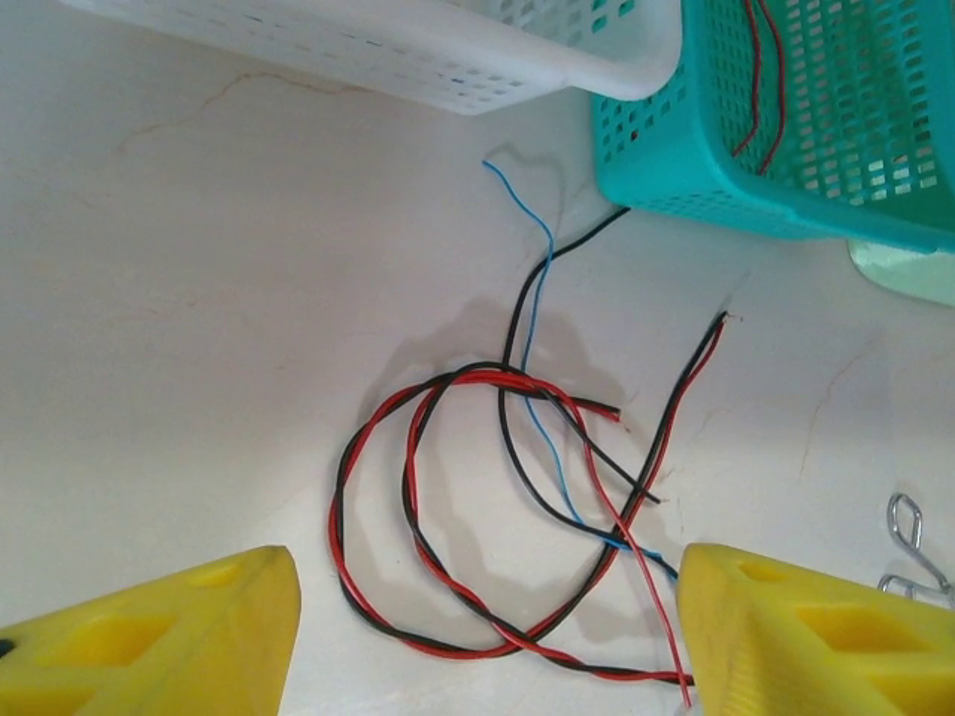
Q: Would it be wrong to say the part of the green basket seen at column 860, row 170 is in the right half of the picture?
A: No.
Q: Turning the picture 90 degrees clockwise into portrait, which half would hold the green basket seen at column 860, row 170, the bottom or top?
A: Bottom.
